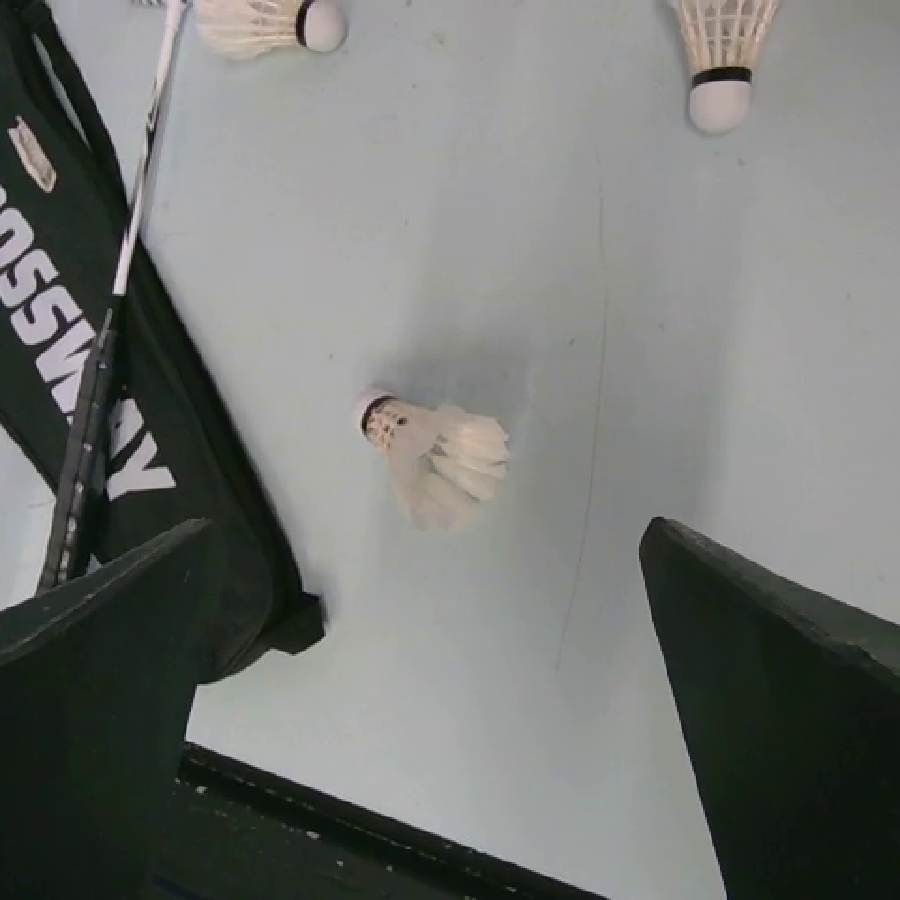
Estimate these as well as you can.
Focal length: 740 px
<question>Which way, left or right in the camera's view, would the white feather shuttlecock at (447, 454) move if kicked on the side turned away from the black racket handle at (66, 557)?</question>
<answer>Left</answer>
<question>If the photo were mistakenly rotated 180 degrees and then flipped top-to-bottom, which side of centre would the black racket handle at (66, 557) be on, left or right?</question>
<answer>Right</answer>
